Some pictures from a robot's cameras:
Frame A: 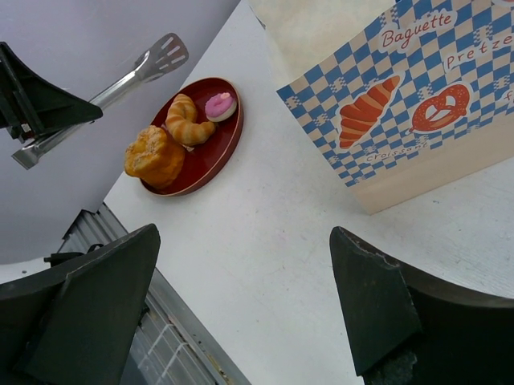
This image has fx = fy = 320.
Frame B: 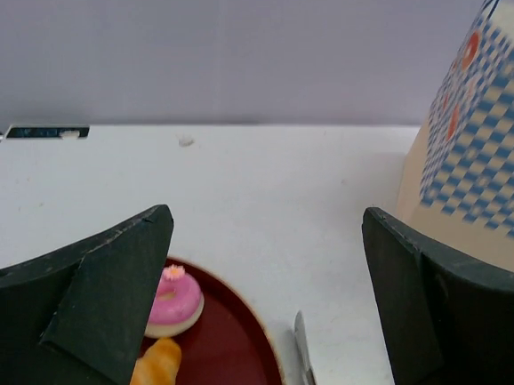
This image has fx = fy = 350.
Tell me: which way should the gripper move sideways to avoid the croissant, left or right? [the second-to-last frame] left
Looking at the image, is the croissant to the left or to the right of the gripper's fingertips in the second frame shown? left
